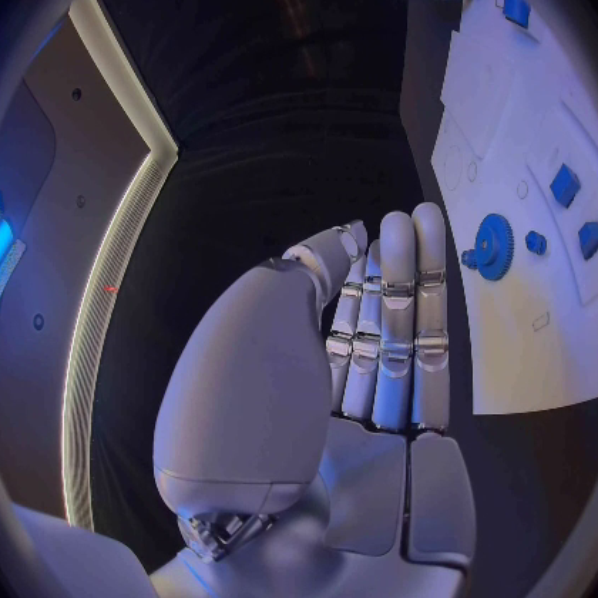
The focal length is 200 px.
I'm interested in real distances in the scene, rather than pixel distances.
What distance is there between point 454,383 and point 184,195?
146.5cm

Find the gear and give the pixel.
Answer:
[494, 245]

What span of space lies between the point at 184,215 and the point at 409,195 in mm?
1200

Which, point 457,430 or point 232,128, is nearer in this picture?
point 457,430

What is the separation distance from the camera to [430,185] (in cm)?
31.7

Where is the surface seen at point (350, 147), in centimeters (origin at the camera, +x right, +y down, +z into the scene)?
(25.2, -59.7, 81.6)

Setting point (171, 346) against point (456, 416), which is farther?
point (171, 346)

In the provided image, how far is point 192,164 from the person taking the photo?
3.868ft

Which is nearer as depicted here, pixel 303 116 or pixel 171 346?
pixel 171 346

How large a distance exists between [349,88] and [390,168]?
512 millimetres

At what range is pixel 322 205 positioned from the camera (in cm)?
77.1

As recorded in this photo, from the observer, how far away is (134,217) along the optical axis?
1.063m

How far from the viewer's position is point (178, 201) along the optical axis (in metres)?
1.079

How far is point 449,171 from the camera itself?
0.770 feet

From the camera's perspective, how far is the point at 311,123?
0.924 meters

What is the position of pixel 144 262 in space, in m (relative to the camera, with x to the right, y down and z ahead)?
(-0.973, -0.186, 0.981)

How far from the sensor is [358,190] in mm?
749

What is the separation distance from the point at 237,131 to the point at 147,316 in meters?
1.099
